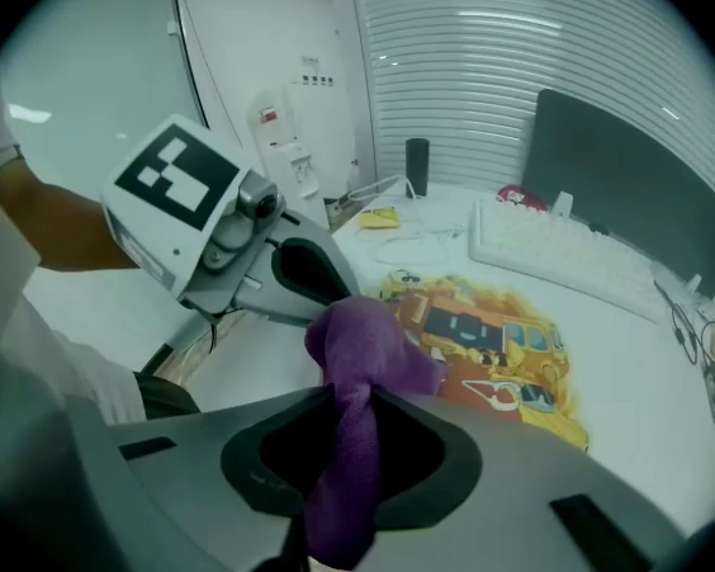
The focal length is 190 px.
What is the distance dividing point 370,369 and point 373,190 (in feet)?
1.86

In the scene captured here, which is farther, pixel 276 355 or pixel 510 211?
pixel 510 211

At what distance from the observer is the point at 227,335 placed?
0.628 ft

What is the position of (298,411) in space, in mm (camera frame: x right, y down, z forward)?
(-24, 51, 67)

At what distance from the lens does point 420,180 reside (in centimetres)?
36.4

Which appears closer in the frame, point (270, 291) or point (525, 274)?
point (270, 291)

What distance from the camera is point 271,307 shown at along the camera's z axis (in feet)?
0.41

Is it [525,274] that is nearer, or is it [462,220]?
[525,274]

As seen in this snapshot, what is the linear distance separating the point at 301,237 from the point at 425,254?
6.62 inches

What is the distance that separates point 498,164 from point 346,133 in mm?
2282

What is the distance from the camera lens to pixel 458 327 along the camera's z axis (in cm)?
16.5

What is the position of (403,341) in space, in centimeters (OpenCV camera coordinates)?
(3.3, 3.9, 13.0)

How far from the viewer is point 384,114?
405 mm

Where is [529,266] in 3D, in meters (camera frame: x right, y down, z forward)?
(0.208, -0.024, 0.188)

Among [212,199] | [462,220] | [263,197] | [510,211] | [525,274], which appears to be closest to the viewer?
[212,199]

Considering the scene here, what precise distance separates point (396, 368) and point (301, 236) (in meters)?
0.12

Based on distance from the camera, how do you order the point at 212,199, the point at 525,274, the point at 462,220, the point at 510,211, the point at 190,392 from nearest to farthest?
the point at 212,199 → the point at 190,392 → the point at 525,274 → the point at 510,211 → the point at 462,220

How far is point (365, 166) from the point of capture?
0.51m

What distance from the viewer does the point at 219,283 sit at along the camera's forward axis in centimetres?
10.5

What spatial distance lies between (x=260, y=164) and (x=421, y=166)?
4.756ft

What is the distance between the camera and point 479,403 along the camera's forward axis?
0.12 meters

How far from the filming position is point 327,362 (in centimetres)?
11.1

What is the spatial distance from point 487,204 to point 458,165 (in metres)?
0.24
